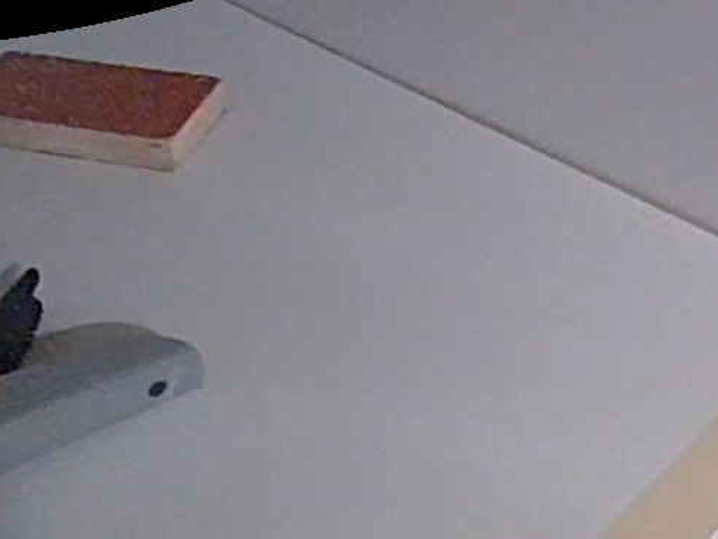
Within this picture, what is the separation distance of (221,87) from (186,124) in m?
0.032

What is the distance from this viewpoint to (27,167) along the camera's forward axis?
1.553 feet

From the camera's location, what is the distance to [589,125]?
1.490 feet

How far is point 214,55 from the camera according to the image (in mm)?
520

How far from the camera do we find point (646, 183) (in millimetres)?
443

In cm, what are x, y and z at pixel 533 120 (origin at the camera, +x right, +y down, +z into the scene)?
(8.8, -7.5, 47.6)

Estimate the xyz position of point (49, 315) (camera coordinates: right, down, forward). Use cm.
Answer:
(-12.6, 1.9, 38.5)

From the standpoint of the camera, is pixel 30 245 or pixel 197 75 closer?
pixel 30 245

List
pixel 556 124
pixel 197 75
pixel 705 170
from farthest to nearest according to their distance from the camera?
1. pixel 197 75
2. pixel 556 124
3. pixel 705 170

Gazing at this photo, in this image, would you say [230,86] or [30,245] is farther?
[230,86]

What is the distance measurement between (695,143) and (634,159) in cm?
3.1

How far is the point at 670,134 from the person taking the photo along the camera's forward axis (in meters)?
0.428

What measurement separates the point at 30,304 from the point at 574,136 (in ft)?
0.864

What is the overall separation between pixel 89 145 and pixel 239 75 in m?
0.088

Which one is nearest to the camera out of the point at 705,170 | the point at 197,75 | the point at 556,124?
the point at 705,170

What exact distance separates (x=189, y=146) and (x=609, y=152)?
210mm

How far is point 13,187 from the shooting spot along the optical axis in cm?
46.3

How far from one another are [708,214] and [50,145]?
1.062 ft

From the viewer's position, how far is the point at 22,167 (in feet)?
1.553

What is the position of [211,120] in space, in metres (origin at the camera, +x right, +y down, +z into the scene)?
(-0.078, -0.078, 0.497)

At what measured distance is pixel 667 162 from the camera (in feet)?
1.420

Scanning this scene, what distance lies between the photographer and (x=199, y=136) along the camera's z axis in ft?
1.604

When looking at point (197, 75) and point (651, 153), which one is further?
point (197, 75)
